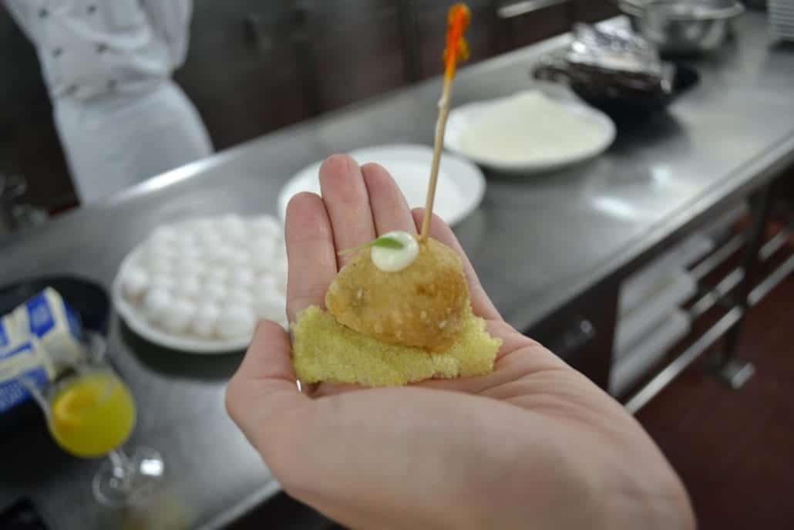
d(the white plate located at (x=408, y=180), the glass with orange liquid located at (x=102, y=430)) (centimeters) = 55.1
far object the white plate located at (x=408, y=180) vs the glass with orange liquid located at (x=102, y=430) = white plate
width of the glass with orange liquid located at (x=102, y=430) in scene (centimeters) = 8.0
